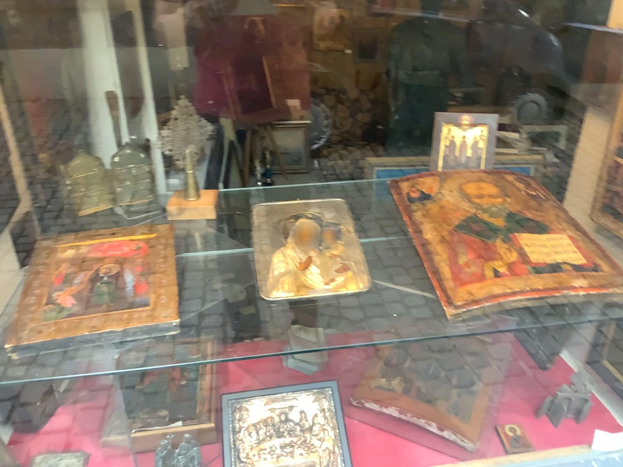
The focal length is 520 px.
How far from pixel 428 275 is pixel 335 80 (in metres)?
0.36

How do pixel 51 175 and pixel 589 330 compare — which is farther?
pixel 589 330

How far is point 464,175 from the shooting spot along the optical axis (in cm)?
77

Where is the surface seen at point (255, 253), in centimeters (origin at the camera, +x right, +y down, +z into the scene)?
(-8, 3, 78)

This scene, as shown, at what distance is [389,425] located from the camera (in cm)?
119

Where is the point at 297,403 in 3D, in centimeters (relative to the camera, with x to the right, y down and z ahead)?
(-2, 38, 115)

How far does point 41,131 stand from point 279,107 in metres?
0.29

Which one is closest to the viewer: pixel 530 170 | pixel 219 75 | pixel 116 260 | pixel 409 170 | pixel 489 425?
pixel 219 75

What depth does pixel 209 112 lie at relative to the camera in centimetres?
66

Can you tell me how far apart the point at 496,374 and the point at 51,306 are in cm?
84

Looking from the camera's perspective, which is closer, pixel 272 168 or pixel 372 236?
pixel 272 168

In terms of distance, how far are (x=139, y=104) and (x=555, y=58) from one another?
543 mm

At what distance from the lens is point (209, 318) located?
2.92 ft

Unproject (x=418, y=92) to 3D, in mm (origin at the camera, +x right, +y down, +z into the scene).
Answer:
(149, -187, 688)

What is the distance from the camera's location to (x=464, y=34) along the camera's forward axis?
658 millimetres

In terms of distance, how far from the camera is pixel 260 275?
82 centimetres

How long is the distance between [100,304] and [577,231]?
83cm

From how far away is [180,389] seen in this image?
3.08ft

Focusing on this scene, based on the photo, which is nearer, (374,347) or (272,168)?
(272,168)

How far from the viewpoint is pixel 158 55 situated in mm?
612

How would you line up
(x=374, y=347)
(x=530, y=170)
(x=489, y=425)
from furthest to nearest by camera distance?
1. (x=489, y=425)
2. (x=374, y=347)
3. (x=530, y=170)

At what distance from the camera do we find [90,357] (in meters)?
0.86

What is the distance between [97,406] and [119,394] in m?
0.30
